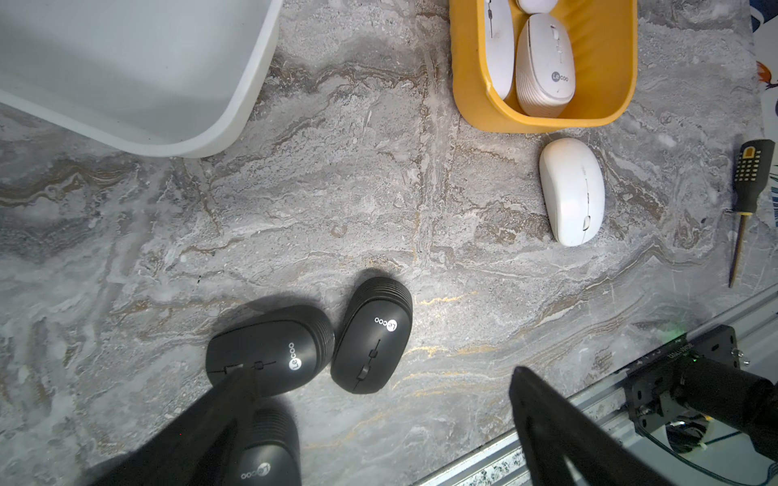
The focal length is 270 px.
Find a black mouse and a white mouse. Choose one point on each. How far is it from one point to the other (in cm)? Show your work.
Black mouse: at (379, 312), depth ≈ 22.5 cm
White mouse: at (571, 174), depth ≈ 27.6 cm
Difference across the image ≈ 22.6 cm
Depth difference = 27.6 - 22.5 = 5.1 cm
Total distance = √(difference across the image² + depth difference²) = √(22.6² + 5.1²) = 23.2 cm
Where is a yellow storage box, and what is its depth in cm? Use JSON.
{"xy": [601, 22], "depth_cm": 25.9}
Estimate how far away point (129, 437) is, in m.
0.21
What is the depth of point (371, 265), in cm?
25.4
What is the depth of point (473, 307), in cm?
28.3
